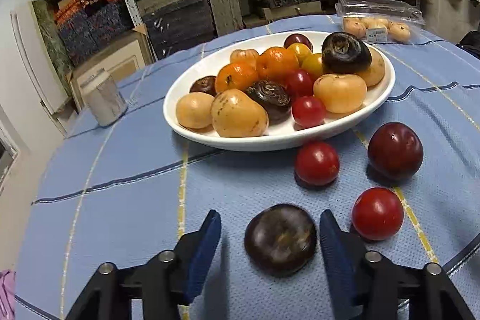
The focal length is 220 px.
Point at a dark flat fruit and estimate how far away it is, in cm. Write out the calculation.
Position in the image: (280, 239)
Edge pixels: (251, 261), (312, 218)
Size in the image = √((312 − 251)² + (261 − 218)²) = 75 px
Real size ≈ 4.1 cm
Distance from the camera = focal length × real size / size in the image = 220 × 4.1 / 75 = 12.0 cm
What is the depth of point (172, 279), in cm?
6.4
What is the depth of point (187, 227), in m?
0.148
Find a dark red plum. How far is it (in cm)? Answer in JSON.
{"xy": [394, 151], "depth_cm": 12.3}
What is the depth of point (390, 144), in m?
0.124
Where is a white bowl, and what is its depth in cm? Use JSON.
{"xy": [383, 98], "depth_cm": 14.9}
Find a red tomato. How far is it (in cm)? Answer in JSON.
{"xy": [377, 213], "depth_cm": 10.5}
